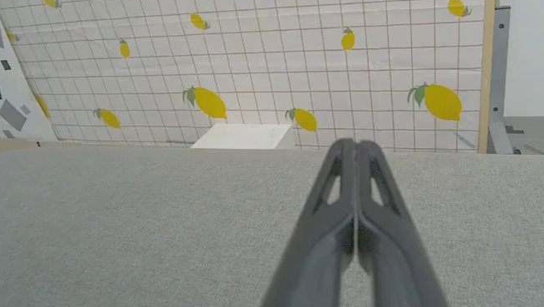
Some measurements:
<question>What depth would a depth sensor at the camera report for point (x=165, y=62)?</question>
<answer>approx. 106.5 cm</answer>
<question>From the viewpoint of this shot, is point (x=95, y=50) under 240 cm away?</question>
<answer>yes</answer>
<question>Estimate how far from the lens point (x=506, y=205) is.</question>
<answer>approx. 31.9 cm</answer>
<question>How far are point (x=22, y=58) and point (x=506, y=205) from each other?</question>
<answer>approx. 130.2 cm</answer>
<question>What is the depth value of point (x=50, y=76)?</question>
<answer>approx. 122.9 cm</answer>
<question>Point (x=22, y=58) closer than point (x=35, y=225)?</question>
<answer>no</answer>
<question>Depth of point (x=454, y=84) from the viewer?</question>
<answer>approx. 81.3 cm</answer>
